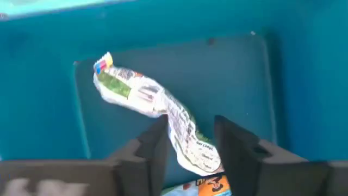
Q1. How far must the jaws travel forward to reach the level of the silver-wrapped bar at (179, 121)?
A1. Roughly 14 mm ahead of the tips.

